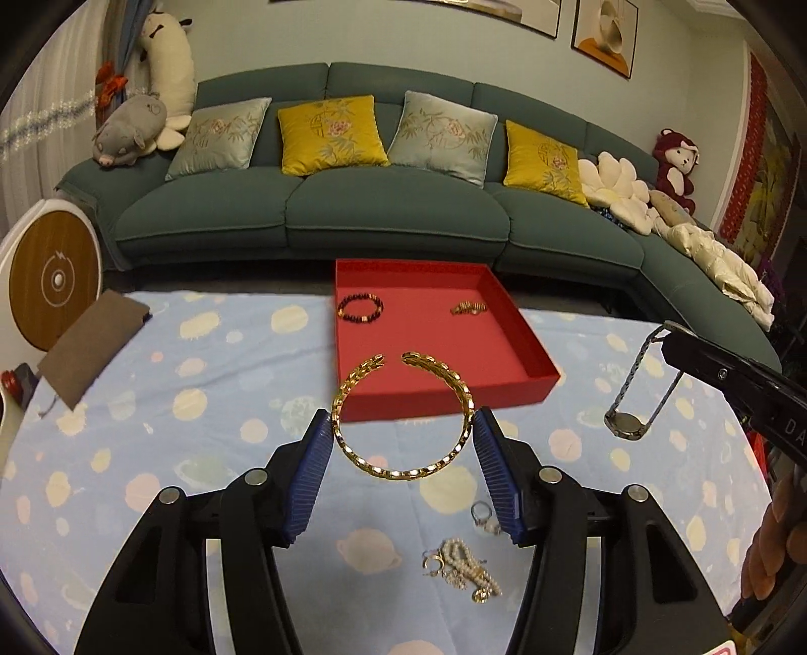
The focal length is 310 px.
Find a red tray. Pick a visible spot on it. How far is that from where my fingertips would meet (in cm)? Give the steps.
Where the fingertips would meet: at (404, 420), depth ≈ 13.1 cm
Red tray: at (525, 353), depth ≈ 38.5 cm
Ahead = object depth - fingertip depth = 38.5 - 13.1 = 25.4 cm
Right of the fingertips ≈ 15.6 cm
Down from the fingertips ≈ -1.6 cm
Distance = √(ahead² + right² + down²) = √(25.4² + 15.6² + (-1.6)²) = 29.9 cm
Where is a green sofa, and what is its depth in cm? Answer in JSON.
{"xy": [353, 212], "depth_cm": 84.1}
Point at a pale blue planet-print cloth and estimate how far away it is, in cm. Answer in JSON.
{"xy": [202, 403], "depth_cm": 28.1}
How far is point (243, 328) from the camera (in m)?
0.373
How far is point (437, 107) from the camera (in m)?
1.045
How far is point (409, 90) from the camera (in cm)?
111.0
